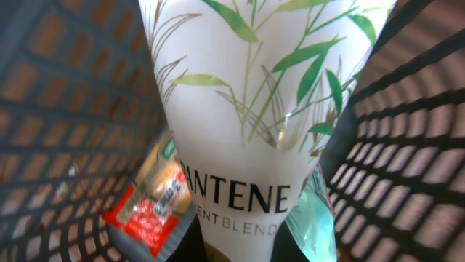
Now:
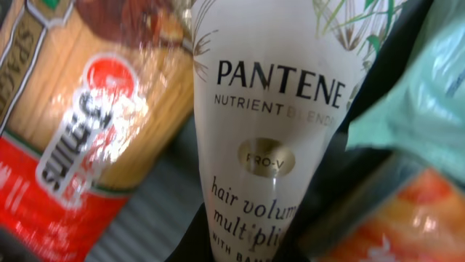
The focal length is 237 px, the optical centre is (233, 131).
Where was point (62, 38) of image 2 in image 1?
[170, 166]
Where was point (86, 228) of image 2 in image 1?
[166, 231]
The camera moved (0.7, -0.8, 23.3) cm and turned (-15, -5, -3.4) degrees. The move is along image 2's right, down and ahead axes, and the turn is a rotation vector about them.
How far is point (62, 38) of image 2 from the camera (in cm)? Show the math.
Match in image 1: (170, 166)
Lens distortion: small
Corrected for the turn = (170, 166) rotated by (15, 5, 3.4) degrees = (192, 100)
Disparity in x = 192 - 62 = 130 px
Pixels from centre = 192 - 233 = -41 px
Depth = (focal length × move right - pixels from centre × move ahead) / disparity = (237 × 0.7 - (-41) × 23.3) / 130 = (165.9 - (-955.3)) / 130 = 1121.2 / 130 = 8.6 cm
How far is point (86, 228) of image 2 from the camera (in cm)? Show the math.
Match in image 1: (166, 231)
Lens distortion: small
Corrected for the turn = (166, 231) rotated by (15, 5, 3.4) degrees = (188, 159)
Disparity in x = 188 - 86 = 102 px
Pixels from centre = 188 - 233 = -45 px
Depth = (focal length × move right - pixels from centre × move ahead) / disparity = (237 × 0.7 - (-45) × 23.3) / 102 = (165.9 - (-1048.5)) / 102 = 1214.4 / 102 = 11.9 cm
